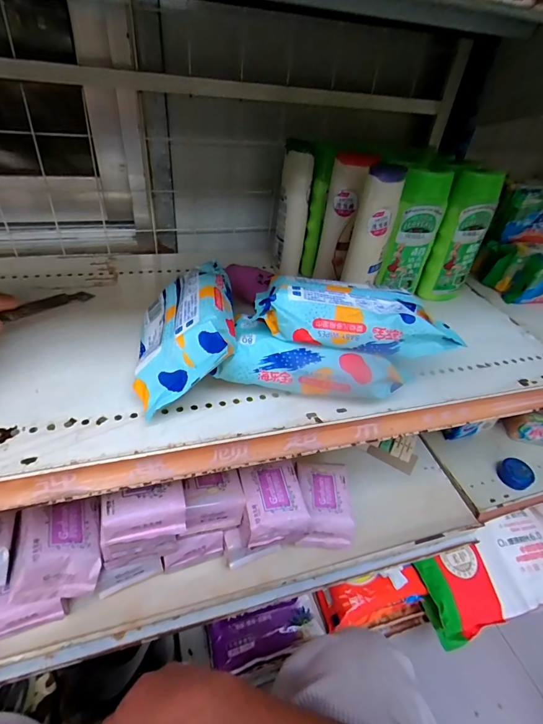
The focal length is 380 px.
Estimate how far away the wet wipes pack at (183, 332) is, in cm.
34.4
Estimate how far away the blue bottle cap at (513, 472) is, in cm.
67.4
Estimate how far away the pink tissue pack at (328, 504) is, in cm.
55.7
